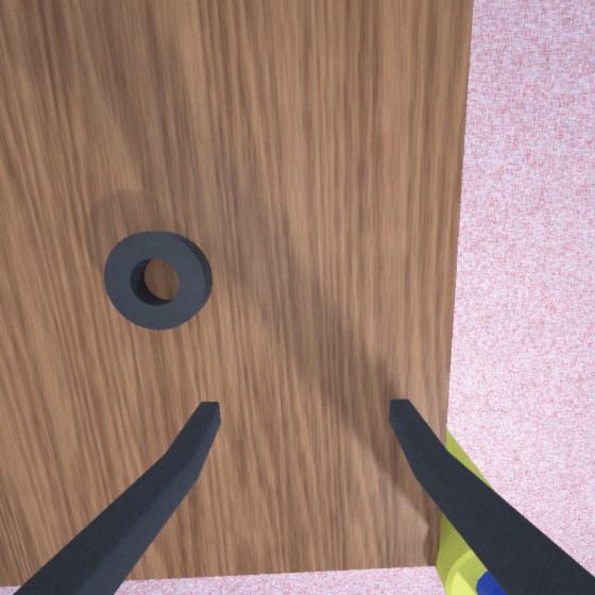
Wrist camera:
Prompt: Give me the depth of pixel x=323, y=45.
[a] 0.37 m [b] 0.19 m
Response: b

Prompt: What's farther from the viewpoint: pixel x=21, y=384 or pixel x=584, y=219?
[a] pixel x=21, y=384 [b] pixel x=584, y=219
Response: b

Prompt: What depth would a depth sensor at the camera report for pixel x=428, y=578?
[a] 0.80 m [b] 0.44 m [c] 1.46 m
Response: c

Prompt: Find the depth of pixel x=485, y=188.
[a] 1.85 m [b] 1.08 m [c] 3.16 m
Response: b

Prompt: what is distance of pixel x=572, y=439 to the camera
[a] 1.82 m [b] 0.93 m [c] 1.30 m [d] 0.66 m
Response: c

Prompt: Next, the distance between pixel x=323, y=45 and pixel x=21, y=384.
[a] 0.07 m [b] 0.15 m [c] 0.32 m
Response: c

